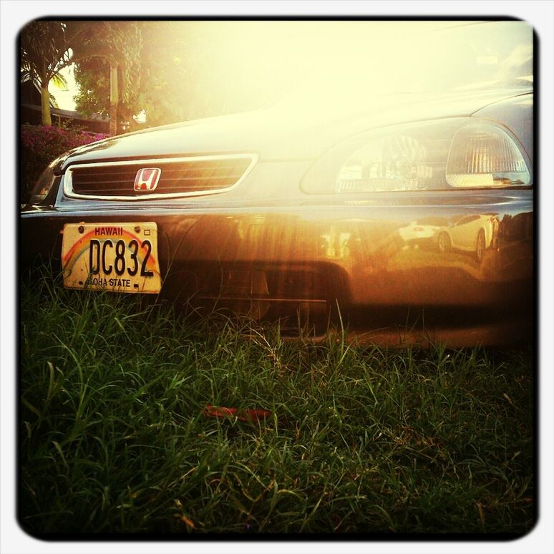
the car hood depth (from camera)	2.0 m
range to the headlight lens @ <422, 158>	1.9 m
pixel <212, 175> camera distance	2.0 m
